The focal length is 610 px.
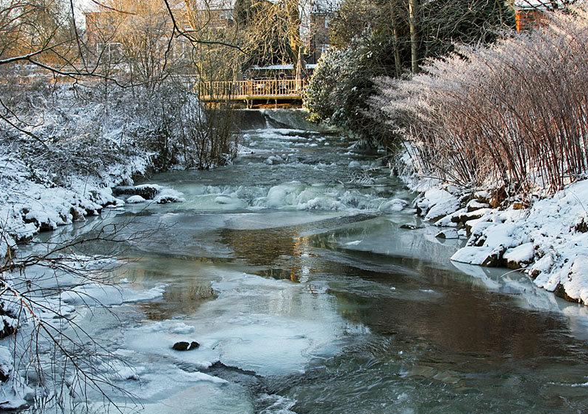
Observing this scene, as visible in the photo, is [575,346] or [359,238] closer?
[575,346]

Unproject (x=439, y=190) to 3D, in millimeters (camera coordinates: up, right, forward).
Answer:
(349, 3052, 12772)

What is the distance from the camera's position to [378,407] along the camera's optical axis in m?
4.44

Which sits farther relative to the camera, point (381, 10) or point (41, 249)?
point (381, 10)

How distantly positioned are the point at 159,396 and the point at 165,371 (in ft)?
1.34

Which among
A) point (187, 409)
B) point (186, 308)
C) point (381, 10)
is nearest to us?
point (187, 409)

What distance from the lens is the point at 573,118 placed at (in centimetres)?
868

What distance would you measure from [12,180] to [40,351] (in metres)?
8.19

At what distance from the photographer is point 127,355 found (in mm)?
5340

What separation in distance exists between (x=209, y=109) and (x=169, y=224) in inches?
326

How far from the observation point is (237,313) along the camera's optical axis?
6.46 m

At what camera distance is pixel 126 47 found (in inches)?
701

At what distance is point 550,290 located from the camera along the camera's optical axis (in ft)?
23.5

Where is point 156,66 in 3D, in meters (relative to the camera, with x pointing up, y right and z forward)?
(4.13, -4.01, 17.82)

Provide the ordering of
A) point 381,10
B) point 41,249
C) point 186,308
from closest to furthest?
1. point 186,308
2. point 41,249
3. point 381,10

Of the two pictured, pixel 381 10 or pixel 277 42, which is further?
pixel 277 42

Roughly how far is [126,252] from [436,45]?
12.5 m

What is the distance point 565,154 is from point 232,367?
6.30 metres

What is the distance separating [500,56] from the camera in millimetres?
9312

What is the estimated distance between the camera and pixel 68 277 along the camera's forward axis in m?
7.83

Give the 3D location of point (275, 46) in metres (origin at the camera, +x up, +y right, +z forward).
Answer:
(10.68, -1.24, 40.29)

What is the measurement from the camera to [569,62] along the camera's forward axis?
854 cm

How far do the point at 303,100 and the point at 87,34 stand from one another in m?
18.1
